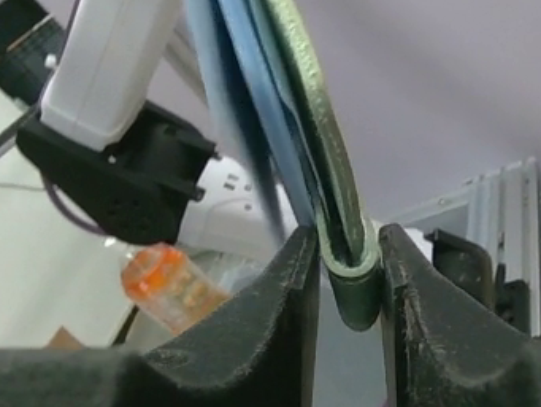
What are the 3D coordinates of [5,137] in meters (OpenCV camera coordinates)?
(-0.481, -0.122, 1.200)

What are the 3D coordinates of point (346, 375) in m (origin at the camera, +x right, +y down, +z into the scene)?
(0.085, 0.190, 0.694)

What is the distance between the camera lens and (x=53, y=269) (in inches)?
113.28

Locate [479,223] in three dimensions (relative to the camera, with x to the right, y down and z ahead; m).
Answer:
(0.251, 0.024, 0.726)

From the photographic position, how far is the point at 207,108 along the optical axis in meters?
0.791

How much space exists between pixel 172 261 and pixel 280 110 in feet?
2.507

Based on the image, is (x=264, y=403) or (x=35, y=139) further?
(x=35, y=139)

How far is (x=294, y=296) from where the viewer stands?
0.340 ft

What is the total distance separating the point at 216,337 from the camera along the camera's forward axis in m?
0.084

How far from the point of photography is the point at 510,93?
0.687 meters

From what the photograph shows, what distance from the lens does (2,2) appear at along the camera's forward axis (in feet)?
3.698

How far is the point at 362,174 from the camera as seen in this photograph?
844mm

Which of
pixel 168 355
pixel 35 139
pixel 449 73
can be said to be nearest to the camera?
pixel 168 355

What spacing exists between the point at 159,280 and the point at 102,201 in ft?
1.325

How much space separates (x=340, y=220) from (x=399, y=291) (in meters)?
0.028

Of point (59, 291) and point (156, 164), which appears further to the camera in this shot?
point (59, 291)

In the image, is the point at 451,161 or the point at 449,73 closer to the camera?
the point at 449,73

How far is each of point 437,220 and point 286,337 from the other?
722 millimetres

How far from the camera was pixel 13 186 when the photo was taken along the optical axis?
2.843m

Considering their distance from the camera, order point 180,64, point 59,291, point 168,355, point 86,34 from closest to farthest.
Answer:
1. point 168,355
2. point 86,34
3. point 180,64
4. point 59,291

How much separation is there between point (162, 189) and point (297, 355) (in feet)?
1.180

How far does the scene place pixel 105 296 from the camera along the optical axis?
3.026m

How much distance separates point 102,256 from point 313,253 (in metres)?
3.045
